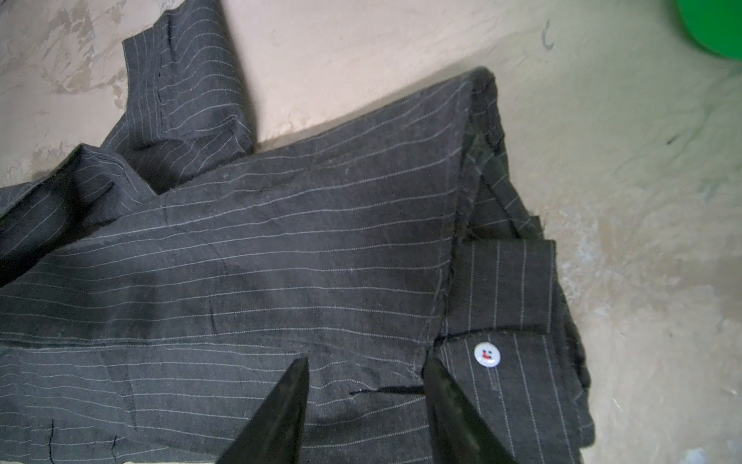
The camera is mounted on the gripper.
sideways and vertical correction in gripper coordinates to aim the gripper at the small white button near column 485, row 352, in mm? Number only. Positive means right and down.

(60, 21)

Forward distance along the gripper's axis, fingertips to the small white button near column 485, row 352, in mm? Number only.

27

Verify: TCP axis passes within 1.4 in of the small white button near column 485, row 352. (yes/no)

No.

